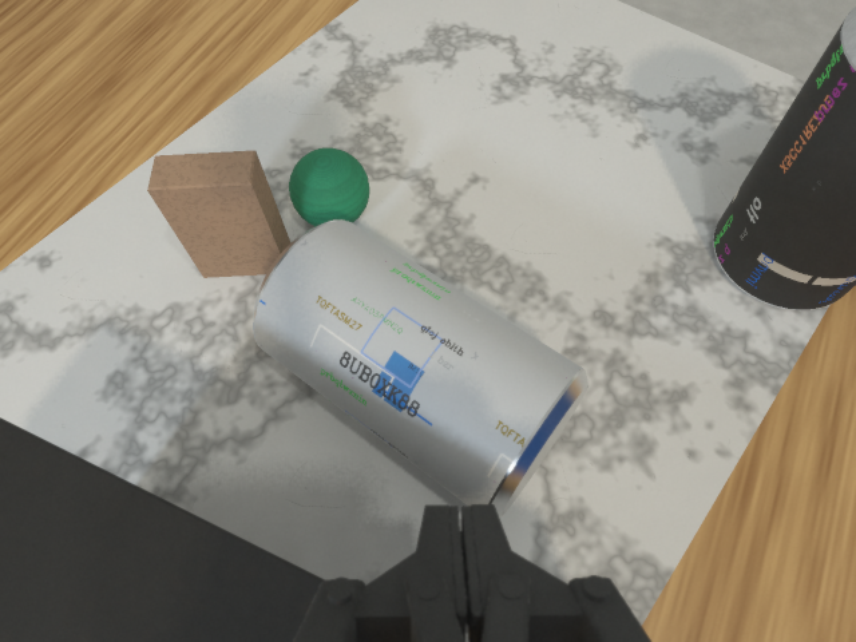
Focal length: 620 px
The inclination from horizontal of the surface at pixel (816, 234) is 90°.
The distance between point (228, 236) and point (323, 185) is 1.9 inches.
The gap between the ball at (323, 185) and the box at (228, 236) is 0.3 inches.
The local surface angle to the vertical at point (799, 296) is 0°.
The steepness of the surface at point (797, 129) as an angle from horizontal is 90°.
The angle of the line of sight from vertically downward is 29°.
